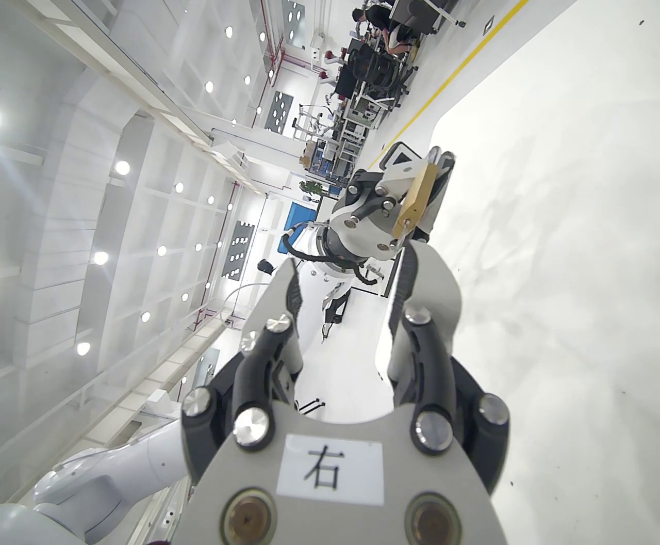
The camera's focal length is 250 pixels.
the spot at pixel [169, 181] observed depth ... 4.00 m
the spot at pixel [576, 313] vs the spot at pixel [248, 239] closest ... the spot at pixel [576, 313]
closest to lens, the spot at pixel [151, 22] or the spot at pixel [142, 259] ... the spot at pixel [151, 22]
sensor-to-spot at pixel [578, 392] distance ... 0.18 m
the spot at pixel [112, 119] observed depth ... 2.60 m
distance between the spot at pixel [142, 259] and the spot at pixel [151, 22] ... 3.21 m
